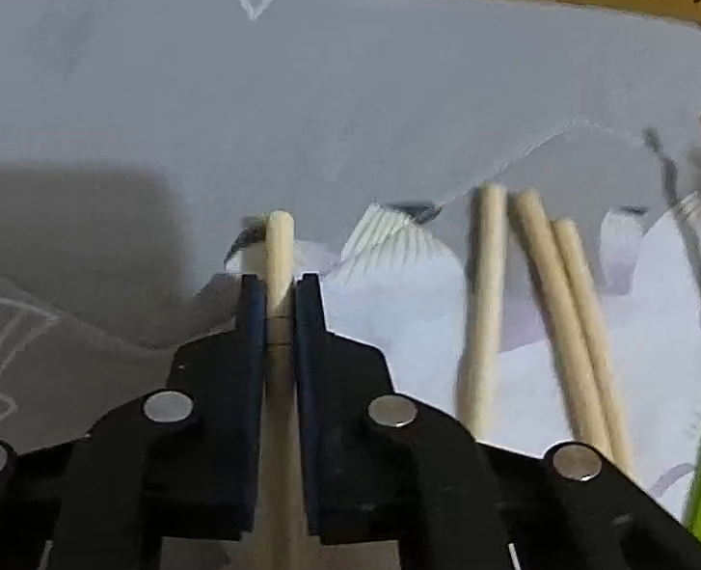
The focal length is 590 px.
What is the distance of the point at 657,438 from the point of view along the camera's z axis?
13.3 centimetres

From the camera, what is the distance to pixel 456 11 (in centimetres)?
18.5

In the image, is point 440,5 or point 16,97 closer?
point 16,97

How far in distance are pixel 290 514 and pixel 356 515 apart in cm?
4.4

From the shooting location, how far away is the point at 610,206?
160 mm

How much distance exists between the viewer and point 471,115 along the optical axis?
166mm

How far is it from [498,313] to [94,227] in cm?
10.0

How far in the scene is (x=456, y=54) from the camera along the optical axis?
0.176 metres

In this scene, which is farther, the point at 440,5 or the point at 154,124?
the point at 440,5

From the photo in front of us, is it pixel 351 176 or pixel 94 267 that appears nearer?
pixel 94 267

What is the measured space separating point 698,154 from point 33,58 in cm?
21.8

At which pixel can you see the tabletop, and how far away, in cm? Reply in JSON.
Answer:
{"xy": [47, 36], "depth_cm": 15.5}

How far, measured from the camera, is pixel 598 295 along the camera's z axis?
0.484 ft

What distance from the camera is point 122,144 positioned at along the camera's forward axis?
145 millimetres

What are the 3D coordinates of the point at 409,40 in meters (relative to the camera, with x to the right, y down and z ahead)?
(0.020, -0.076, 0.175)

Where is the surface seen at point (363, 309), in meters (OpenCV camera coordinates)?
(0.003, 0.006, 0.138)

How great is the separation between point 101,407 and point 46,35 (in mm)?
117

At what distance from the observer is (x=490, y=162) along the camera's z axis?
16.0cm
